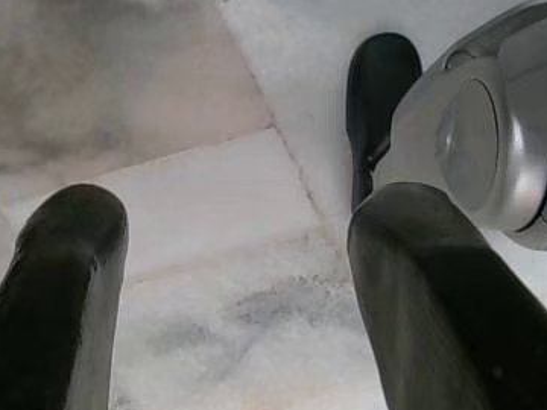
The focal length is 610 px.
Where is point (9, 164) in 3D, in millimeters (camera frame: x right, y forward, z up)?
(-264, 585, 40)

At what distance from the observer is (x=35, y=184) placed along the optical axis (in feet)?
1.931

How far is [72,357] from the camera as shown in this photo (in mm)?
60

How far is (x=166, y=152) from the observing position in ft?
1.909

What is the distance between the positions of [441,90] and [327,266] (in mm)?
274

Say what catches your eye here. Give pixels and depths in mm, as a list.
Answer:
- marble floor (160, 69): 566 mm

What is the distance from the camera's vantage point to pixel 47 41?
560mm

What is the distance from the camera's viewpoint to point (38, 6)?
1.816ft

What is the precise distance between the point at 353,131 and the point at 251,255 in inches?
6.08

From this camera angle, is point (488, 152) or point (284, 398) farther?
point (284, 398)

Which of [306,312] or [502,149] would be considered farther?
[306,312]

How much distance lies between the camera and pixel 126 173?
586mm

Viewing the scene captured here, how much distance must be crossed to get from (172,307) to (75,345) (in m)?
0.568

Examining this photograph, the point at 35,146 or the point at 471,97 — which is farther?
the point at 35,146

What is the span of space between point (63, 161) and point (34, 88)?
76mm

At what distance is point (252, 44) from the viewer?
0.563 m

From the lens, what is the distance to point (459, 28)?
1.843 ft

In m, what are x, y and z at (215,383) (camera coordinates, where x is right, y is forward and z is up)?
(-0.061, 0.634, -0.186)
